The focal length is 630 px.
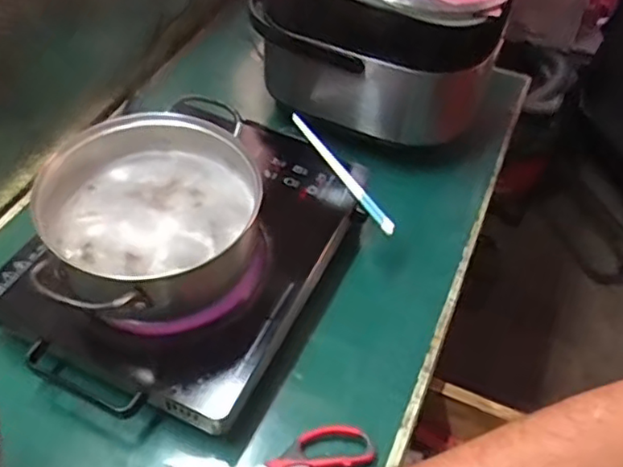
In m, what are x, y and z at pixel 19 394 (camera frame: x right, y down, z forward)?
(-0.318, 0.175, 0.693)

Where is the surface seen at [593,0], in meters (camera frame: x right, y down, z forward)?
(1.016, -0.841, 2.242)

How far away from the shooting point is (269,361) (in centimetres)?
67.4

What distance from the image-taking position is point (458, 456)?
1.425ft

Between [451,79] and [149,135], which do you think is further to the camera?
[451,79]

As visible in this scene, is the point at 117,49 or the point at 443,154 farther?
the point at 117,49

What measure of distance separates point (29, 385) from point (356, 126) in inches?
21.81

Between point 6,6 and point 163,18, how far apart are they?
1.207 feet

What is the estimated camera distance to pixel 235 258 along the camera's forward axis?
26.92 inches

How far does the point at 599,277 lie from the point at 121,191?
173.4 centimetres

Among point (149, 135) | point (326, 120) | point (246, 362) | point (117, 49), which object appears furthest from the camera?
point (117, 49)

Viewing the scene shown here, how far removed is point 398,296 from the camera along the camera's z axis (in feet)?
2.740

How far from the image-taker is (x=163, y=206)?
689 mm

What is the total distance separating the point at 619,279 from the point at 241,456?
5.517ft

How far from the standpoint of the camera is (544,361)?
203.0cm

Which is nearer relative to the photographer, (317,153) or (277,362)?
(277,362)

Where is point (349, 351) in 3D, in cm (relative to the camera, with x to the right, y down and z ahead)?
(4.6, 14.2, 76.6)

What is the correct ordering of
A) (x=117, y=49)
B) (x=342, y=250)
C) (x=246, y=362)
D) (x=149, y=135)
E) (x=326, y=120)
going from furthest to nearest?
(x=117, y=49), (x=326, y=120), (x=342, y=250), (x=149, y=135), (x=246, y=362)

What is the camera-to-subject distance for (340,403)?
2.358ft

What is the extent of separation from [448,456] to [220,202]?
0.373 m

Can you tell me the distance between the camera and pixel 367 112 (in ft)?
3.025

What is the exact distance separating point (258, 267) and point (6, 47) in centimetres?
45.6

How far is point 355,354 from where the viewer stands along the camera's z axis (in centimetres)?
76.7
